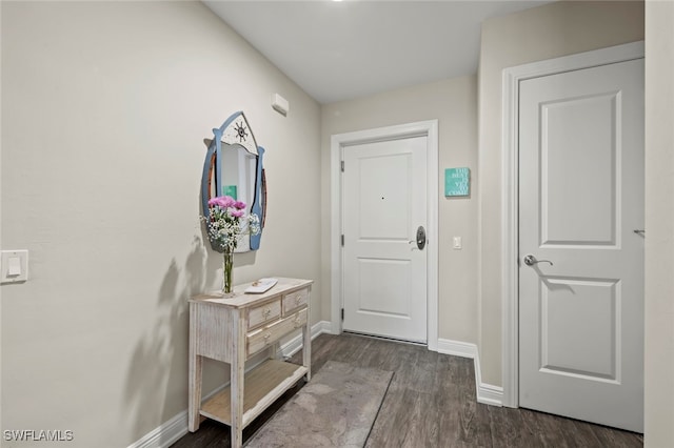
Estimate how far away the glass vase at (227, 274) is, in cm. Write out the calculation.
Edge pixels: (228, 249), (228, 294)
Physical size ≈ 25.9 cm
Apparent size = 294 − 249 = 45 px
Focal length ≈ 290 px
Distance from the camera = focal length × physical size ÷ apparent size = 290 × 25.9 ÷ 45 = 166.9 cm
